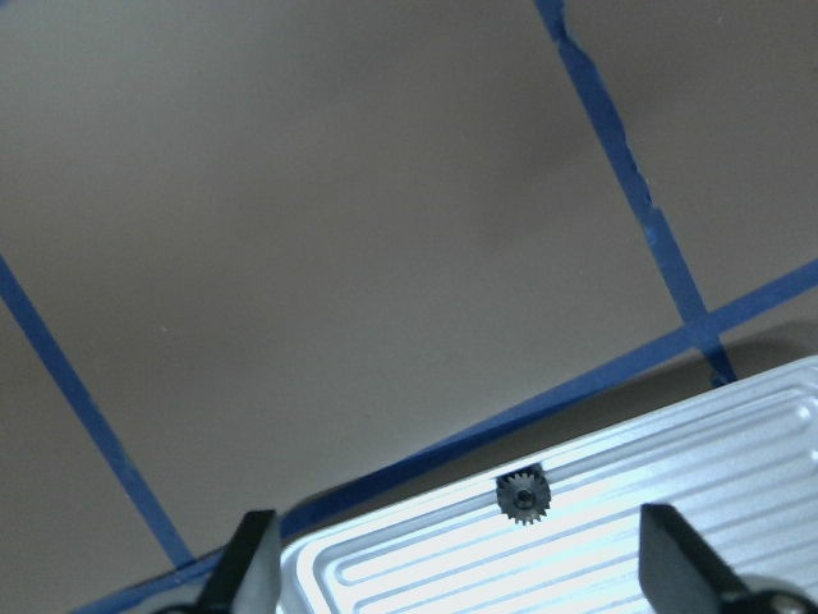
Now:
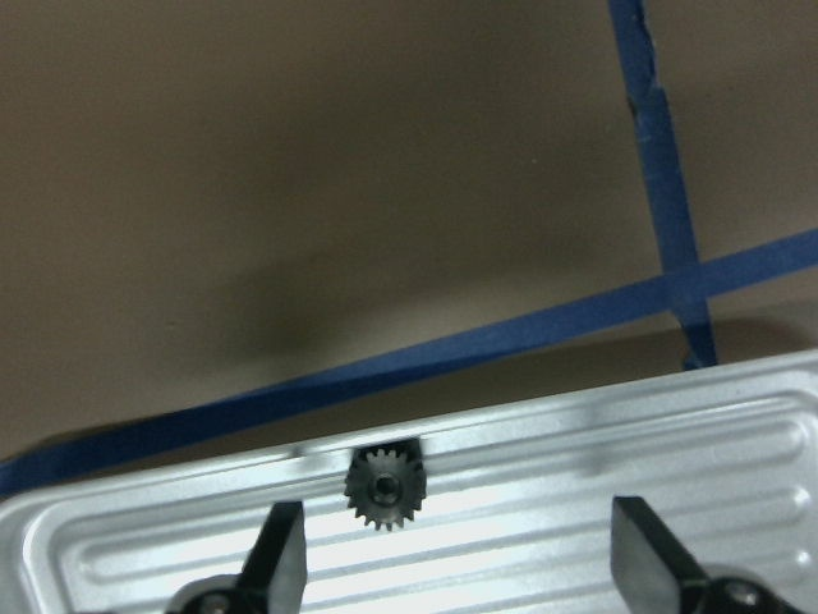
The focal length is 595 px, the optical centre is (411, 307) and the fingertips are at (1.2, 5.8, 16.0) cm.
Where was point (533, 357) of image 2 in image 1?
[606, 394]
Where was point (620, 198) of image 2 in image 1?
[644, 282]
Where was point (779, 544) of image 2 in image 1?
[806, 489]
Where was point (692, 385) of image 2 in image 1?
[719, 396]
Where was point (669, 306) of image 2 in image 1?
[693, 344]
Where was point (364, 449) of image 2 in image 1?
[505, 475]
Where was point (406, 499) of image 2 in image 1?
[538, 502]
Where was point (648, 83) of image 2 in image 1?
[648, 206]
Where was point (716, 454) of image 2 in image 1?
[746, 437]
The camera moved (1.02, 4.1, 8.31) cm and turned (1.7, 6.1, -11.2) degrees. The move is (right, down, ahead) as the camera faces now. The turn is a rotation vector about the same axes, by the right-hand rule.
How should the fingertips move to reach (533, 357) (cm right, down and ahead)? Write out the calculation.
Same point in image 1: (606, 394)
Lens distortion: small
Corrected for the turn = (606, 394) rotated by (-1.7, -6.1, 11.2) degrees = (518, 439)
Shift in y = 439 - 357 = 82 px
Pixels from centre = 439 - 307 = 132 px
Depth = (focal length * move down - pixels from centre * move ahead) / shift = (595 * 4.1 - 132 * 8.31) / 82 = (2439.5 - 1096.92) / 82 = 1342.58 / 82 = 16.4 cm
Right of the camera = (x - centre x) * depth / focal length = (533 - 411) * 16.4 / 595 = 3.4 cm
Down from the camera = (y - centre y) * depth / focal length = (357 - 307) * 16.4 / 595 = 1.4 cm
Offset = (right, down, depth) - fingertips = (3.4, 1.4, 16.4) - (1.2, 5.8, 16.0) = (2.2, -4.4, 0.4) cm
Between the fingers? no
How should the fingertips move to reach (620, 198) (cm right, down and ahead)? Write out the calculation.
Same point in image 1: (644, 282)
Lens distortion: small
Corrected for the turn = (644, 282) rotated by (-1.7, -6.1, 11.2) degrees = (573, 338)
Shift in y = 338 - 198 = 140 px
Pixels from centre = 338 - 307 = 31 px
Depth = (focal length * move down - pixels from centre * move ahead) / shift = (595 * 4.1 - 31 * 8.31) / 140 = (2439.5 - 257.61) / 140 = 2181.89 / 140 = 15.6 cm
Right of the camera = (x - centre x) * depth / focal length = (620 - 411) * 15.6 / 595 = 5.5 cm
Down from the camera = (y - centre y) * depth / focal length = (198 - 307) * 15.6 / 595 = -2.9 cm
Offset = (right, down, depth) - fingertips = (5.5, -2.9, 15.6) - (1.2, 5.8, 16.0) = (4.3, -8.7, -0.4) cm
Between the fingers? no
